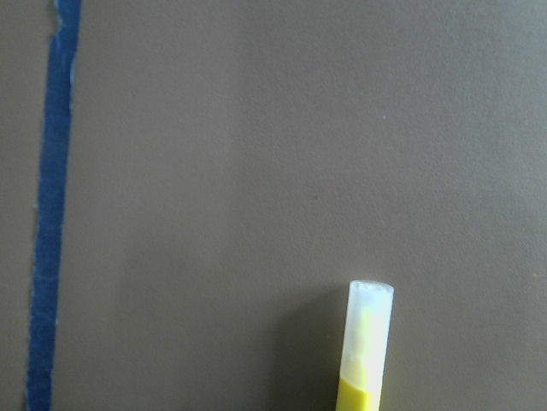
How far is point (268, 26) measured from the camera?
140mm

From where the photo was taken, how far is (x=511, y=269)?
0.492 ft

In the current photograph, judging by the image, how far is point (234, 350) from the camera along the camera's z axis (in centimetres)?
15.1

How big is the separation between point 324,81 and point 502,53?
65mm

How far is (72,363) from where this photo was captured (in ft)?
0.492

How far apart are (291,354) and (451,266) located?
0.069m

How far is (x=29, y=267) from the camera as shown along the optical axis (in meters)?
0.146

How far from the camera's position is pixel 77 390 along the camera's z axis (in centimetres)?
15.1

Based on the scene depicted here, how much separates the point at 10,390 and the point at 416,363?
157mm

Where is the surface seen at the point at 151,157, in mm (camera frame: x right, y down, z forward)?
(-45, -17, 143)

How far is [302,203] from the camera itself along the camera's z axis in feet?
0.479

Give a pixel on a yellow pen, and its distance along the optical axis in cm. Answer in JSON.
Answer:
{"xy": [365, 360], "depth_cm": 13.9}

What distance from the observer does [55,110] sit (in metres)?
0.141

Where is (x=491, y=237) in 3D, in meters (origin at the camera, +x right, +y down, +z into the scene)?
(0.081, 0.013, 0.149)

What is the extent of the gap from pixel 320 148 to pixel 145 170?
0.210 feet
